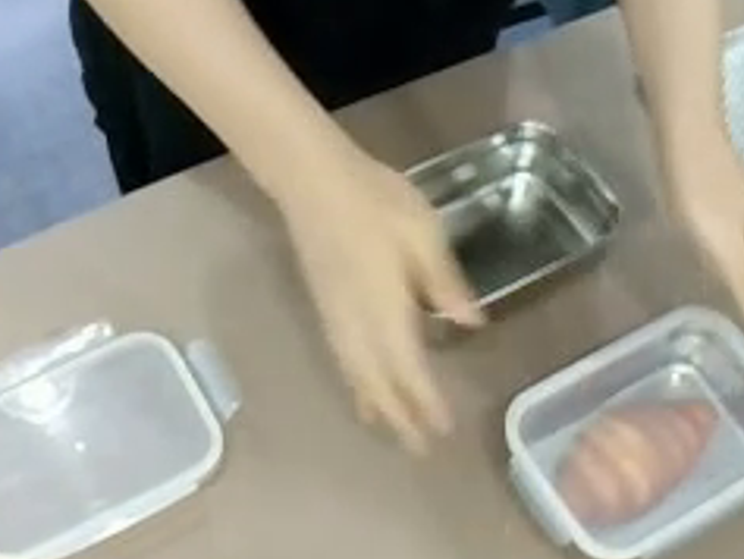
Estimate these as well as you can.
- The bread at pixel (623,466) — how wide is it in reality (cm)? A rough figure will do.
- About 7 cm
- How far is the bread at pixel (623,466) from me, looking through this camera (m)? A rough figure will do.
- About 0.74 m
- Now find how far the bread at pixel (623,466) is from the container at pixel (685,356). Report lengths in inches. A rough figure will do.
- About 4 in
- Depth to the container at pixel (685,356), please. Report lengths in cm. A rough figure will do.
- About 80 cm
